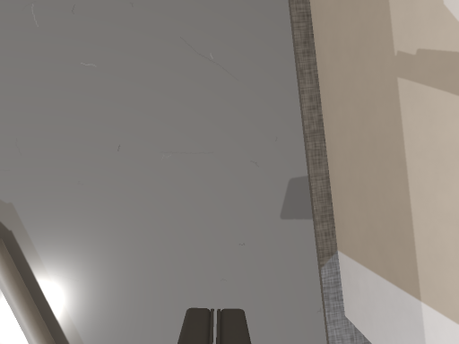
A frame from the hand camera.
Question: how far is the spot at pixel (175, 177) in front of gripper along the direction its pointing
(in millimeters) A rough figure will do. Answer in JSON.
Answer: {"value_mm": 93}

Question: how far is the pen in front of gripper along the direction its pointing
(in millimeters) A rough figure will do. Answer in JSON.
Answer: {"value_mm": 53}

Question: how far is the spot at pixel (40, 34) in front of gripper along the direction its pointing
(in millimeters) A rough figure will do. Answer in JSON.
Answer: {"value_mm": 121}

